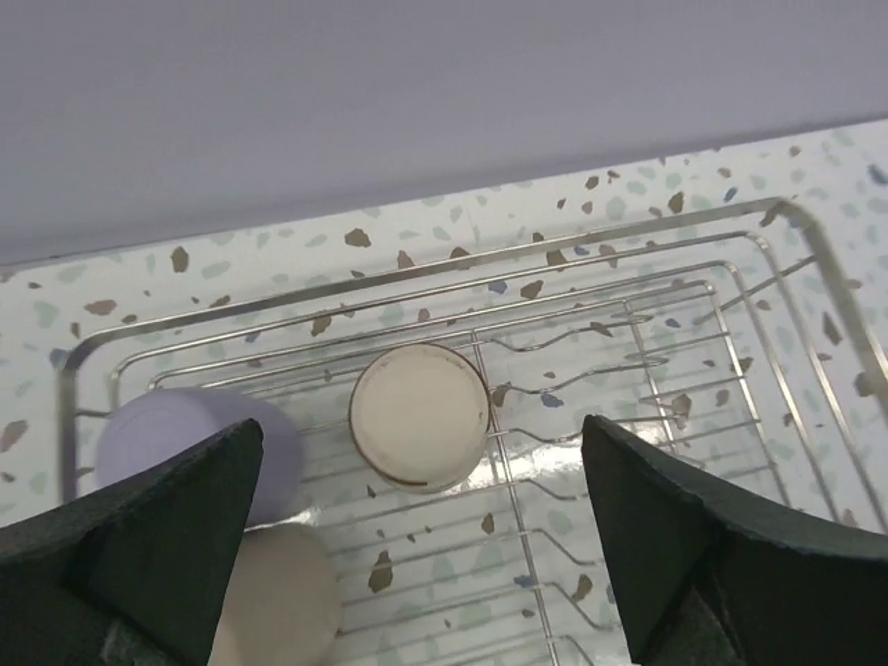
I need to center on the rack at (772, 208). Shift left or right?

right

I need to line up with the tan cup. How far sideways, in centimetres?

0.7 to the left

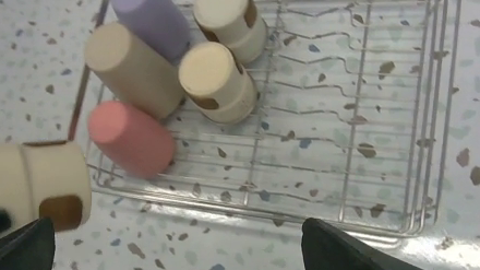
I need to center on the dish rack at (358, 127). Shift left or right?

right

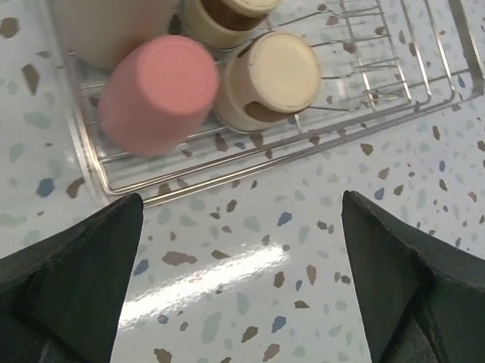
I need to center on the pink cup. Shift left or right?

left

